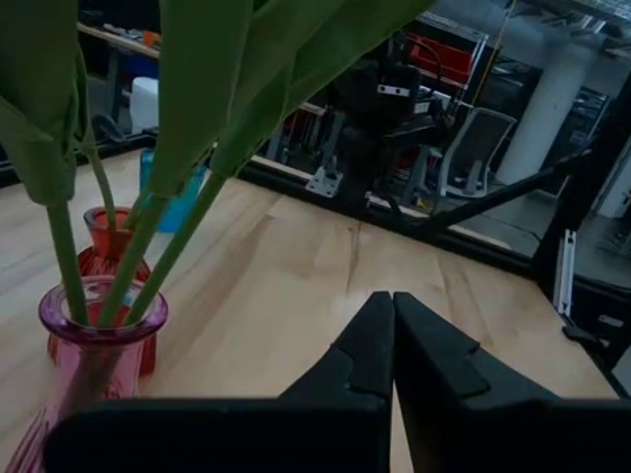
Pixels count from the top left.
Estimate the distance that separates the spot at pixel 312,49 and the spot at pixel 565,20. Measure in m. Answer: I get 5.609 m.
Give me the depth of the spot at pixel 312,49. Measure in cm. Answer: That's 11.1 cm.
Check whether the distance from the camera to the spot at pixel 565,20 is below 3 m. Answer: No
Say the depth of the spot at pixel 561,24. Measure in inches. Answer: About 174.5 in from the camera.
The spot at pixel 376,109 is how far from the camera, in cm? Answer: Maybe 55.9 cm.
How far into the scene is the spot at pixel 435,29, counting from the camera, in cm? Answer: About 441.8 cm from the camera.
